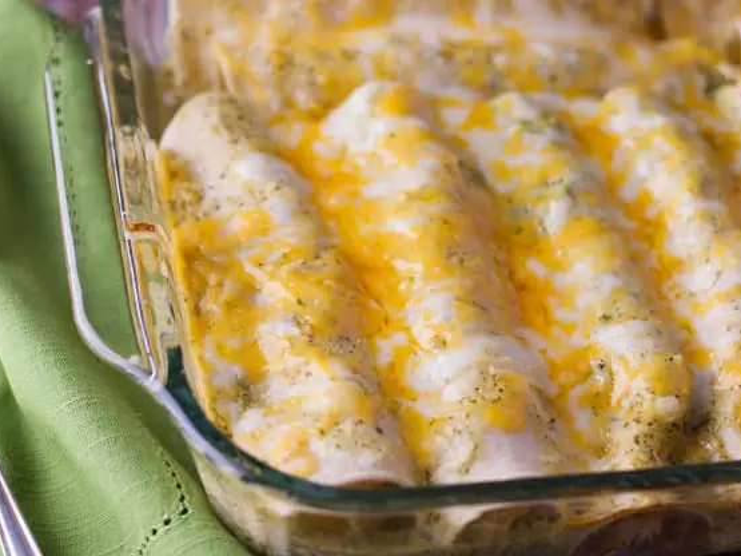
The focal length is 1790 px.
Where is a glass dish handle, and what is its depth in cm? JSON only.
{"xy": [75, 277], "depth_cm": 56.3}
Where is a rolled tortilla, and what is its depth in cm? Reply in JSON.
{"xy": [435, 290], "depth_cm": 59.4}
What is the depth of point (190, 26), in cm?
69.7
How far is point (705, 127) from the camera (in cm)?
68.4
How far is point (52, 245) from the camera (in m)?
0.664
